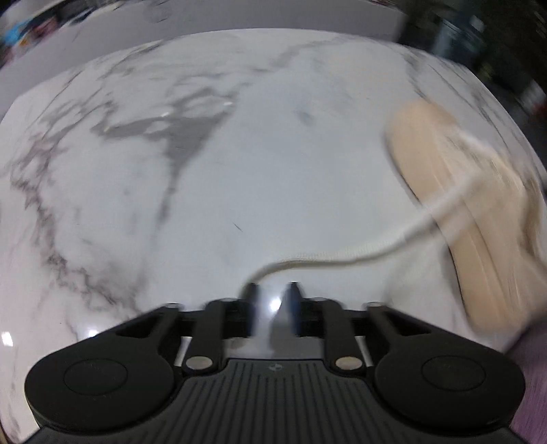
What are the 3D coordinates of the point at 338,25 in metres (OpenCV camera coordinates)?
(0.394, -1.243, 1.152)

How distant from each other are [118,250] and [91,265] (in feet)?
0.10

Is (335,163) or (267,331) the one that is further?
(335,163)

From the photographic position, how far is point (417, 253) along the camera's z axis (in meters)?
0.20

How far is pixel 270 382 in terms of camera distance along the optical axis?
5.0 cm

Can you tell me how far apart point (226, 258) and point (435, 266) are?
0.606 ft

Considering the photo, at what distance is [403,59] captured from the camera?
0.39 meters

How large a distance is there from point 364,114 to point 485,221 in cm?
19.3

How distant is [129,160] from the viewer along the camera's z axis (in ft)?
0.70

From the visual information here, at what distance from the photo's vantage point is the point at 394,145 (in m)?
0.23

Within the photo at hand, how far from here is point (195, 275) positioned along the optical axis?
177 mm

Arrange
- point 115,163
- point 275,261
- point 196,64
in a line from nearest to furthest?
point 275,261
point 115,163
point 196,64

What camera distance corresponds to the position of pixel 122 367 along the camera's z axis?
0.155 feet

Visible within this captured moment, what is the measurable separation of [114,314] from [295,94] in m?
0.29

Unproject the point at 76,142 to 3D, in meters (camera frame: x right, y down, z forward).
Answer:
(-0.232, -0.100, 0.219)

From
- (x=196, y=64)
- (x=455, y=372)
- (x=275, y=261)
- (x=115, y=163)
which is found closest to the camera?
(x=455, y=372)

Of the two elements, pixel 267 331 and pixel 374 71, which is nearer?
pixel 267 331

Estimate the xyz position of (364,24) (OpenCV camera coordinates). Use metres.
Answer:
(0.571, -1.294, 1.152)

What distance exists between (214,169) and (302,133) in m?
0.10

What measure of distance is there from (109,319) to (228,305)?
0.380 ft

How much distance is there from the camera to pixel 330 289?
18.3cm

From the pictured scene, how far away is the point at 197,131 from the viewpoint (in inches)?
9.27

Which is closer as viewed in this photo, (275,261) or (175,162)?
(275,261)
